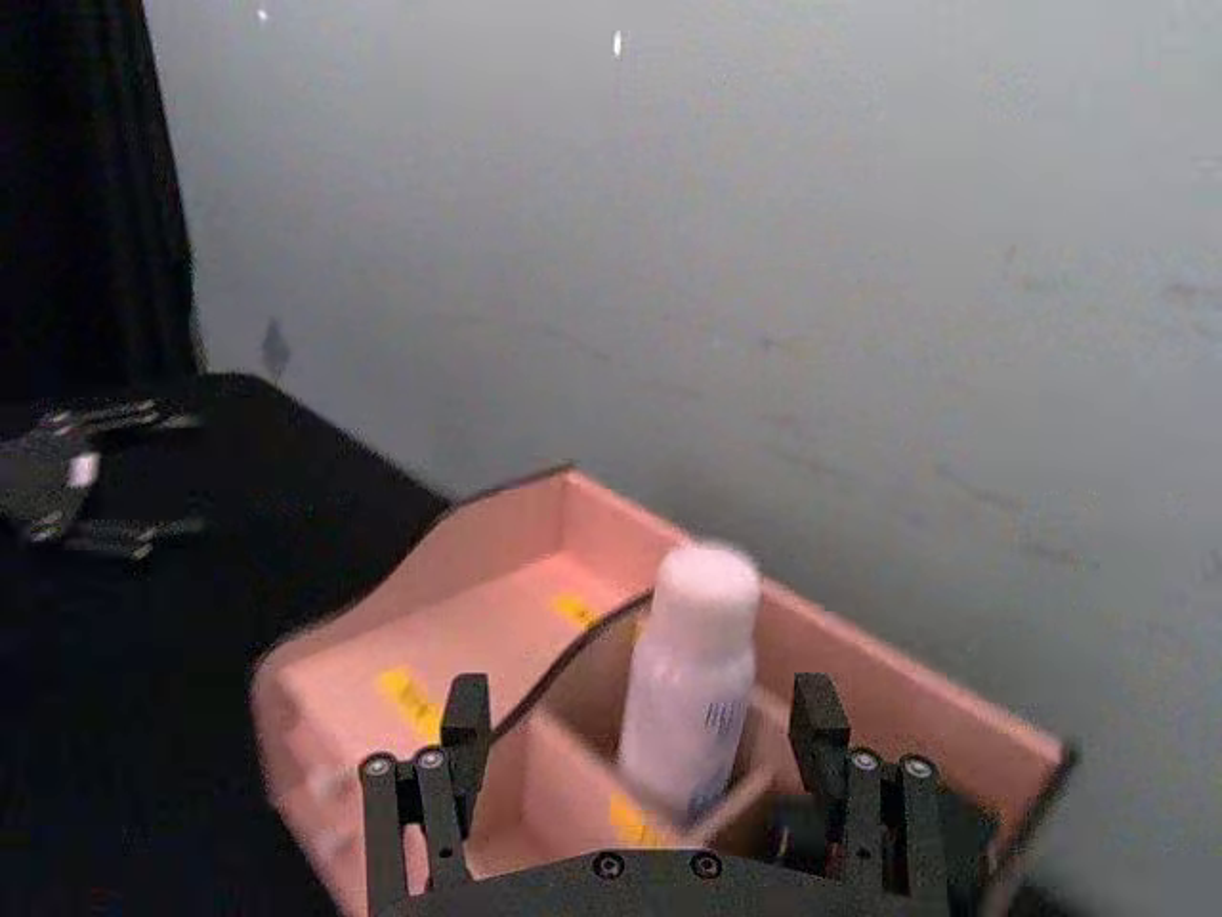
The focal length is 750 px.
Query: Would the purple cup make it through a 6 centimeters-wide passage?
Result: This image doesn't seem to have a purple cup in it.
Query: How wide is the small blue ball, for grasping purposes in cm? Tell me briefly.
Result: There isn't a small blue ball in this view.
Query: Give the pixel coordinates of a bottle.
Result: 688,671
